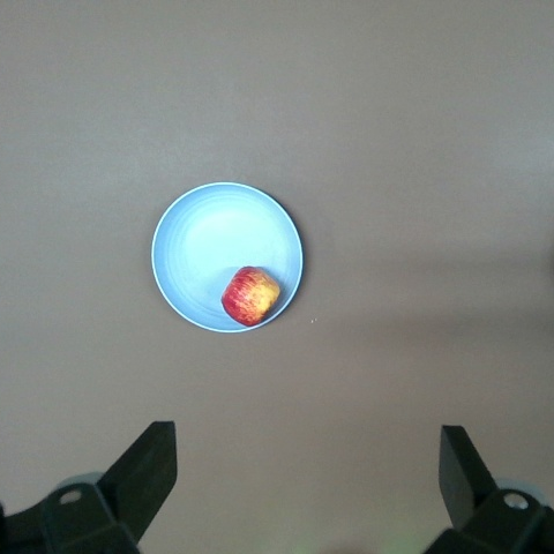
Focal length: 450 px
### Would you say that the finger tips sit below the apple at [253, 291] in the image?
yes

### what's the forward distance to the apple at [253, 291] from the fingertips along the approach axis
roughly 38.6 cm

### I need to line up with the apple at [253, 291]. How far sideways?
9.3 cm to the left

